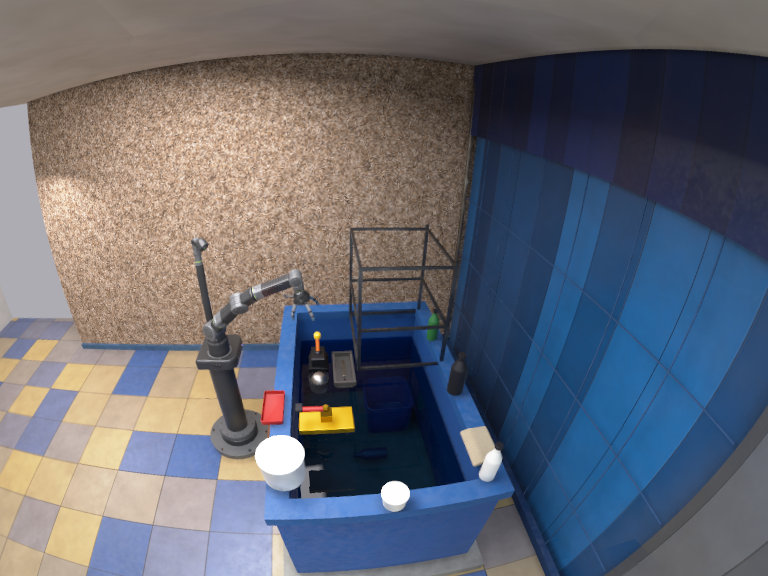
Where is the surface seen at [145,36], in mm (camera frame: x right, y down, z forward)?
(-1116, -1177, 1203)

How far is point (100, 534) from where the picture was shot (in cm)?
157.2

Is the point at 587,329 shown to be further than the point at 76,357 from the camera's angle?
No

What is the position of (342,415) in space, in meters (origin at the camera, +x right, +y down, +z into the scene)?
(-0.199, 0.613, 1.708)

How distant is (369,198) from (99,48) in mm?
2304

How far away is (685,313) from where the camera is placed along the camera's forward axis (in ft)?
3.50

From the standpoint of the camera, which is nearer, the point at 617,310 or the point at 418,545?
the point at 617,310

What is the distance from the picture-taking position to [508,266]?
2.54 m

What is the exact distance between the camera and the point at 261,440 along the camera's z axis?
2.52 meters

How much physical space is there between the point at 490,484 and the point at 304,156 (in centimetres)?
258.7

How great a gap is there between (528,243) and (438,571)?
6.850 feet

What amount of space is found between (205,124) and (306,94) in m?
0.84

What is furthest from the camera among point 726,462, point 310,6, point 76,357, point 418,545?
point 76,357

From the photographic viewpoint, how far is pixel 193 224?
2880 millimetres

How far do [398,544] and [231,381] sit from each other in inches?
57.30

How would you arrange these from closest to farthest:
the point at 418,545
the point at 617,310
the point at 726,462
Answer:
the point at 726,462, the point at 617,310, the point at 418,545

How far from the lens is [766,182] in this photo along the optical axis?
2.070 ft

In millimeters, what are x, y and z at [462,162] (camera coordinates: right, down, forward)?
(670, -1072, 3004)

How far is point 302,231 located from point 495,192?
5.288 ft

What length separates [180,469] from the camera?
221.2 centimetres

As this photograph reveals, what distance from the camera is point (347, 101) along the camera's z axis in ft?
8.62

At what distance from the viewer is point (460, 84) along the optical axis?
267.5cm

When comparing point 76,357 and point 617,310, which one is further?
point 76,357
